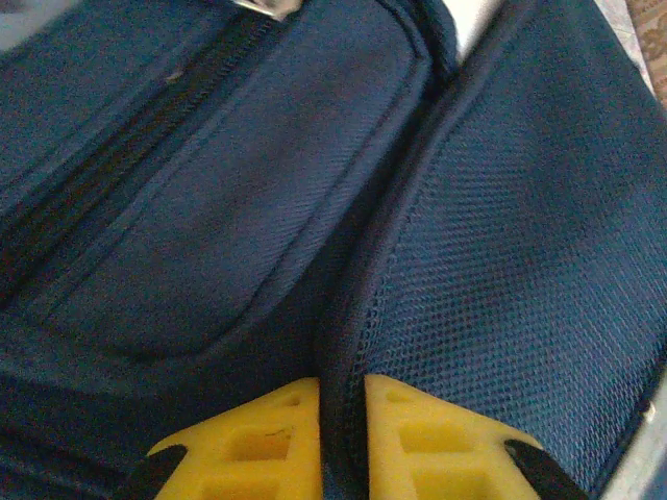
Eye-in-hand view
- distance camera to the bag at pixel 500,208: 0.136 m
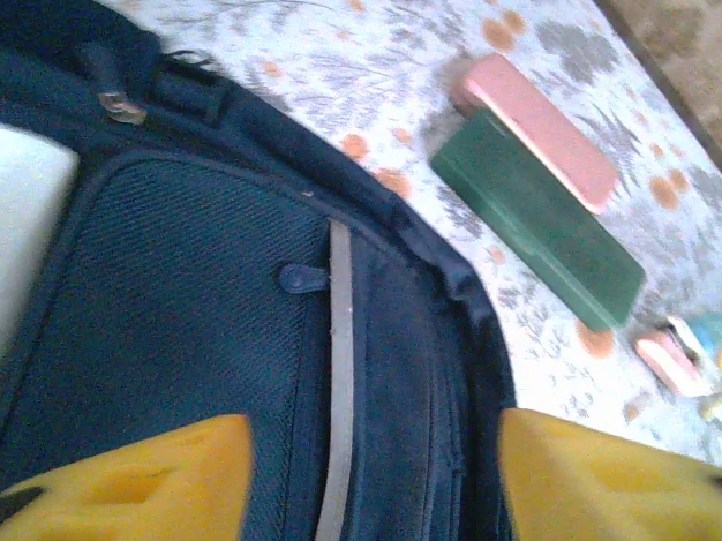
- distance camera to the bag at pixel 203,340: 0.177 m
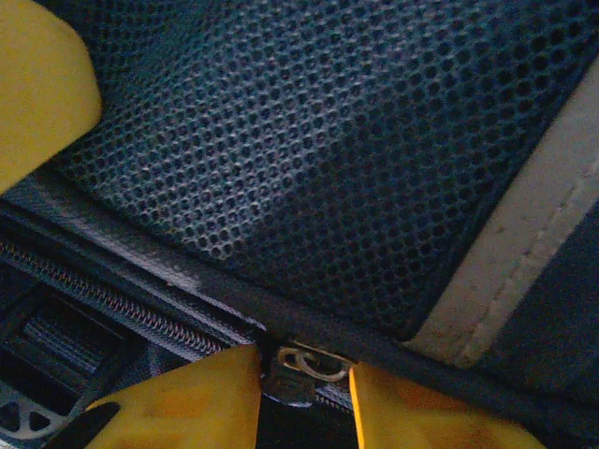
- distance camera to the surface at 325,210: 0.072 m
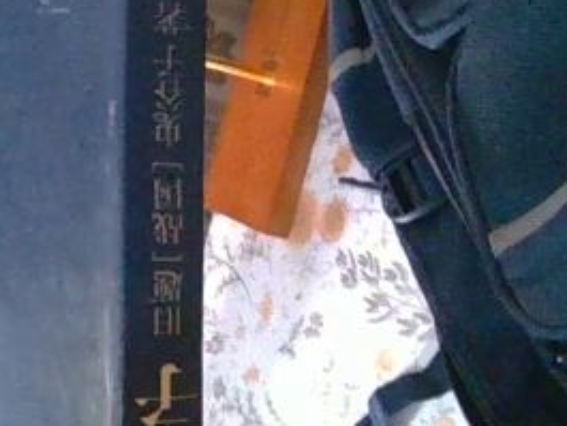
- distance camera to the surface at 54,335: 0.106 m
